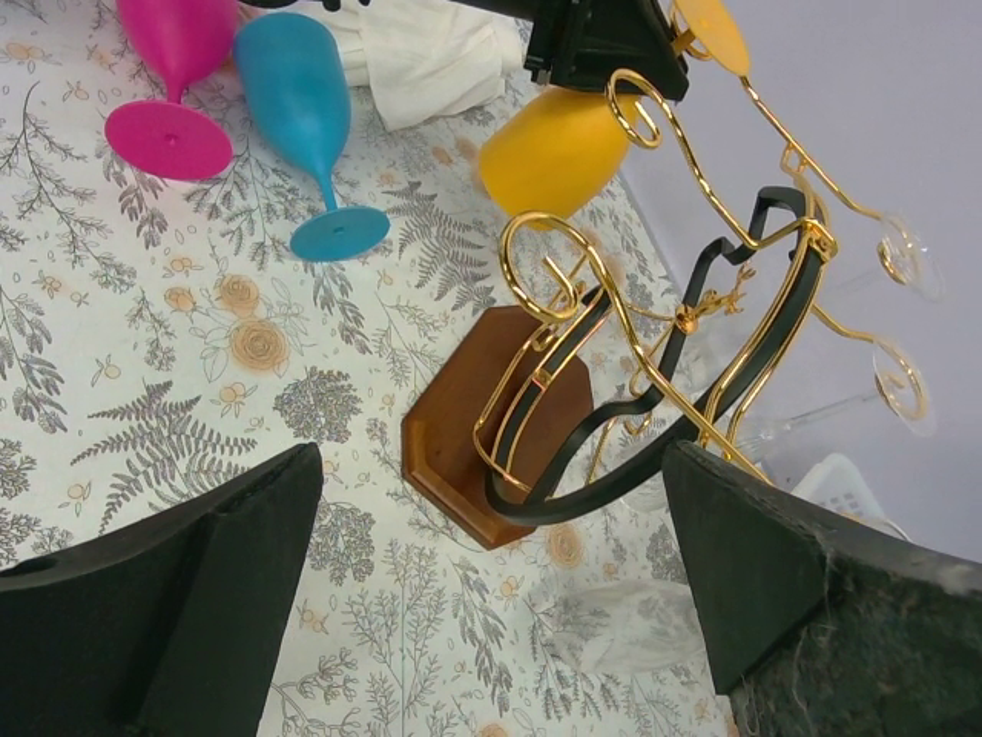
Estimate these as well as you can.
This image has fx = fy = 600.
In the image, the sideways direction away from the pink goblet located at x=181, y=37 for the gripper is right.
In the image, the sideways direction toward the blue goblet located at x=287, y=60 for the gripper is left.
